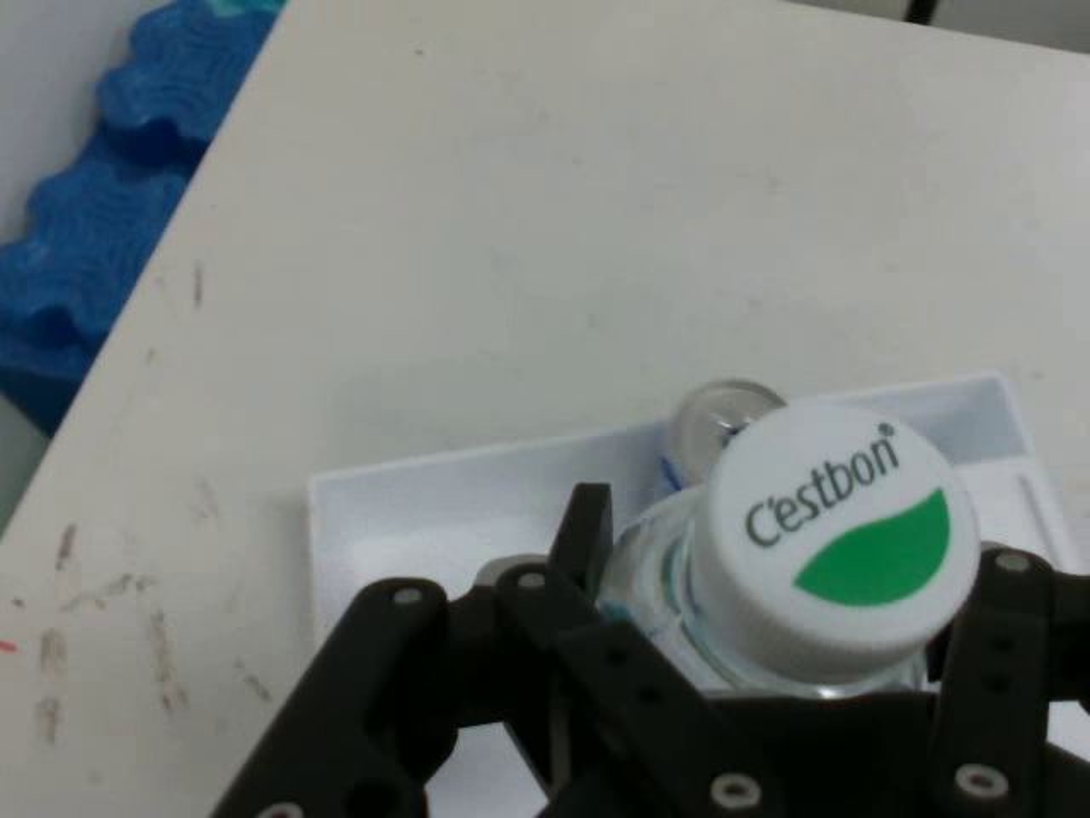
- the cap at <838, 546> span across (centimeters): 3.3
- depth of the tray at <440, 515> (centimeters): 48.4
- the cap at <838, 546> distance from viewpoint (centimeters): 12.8
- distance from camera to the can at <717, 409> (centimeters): 38.3
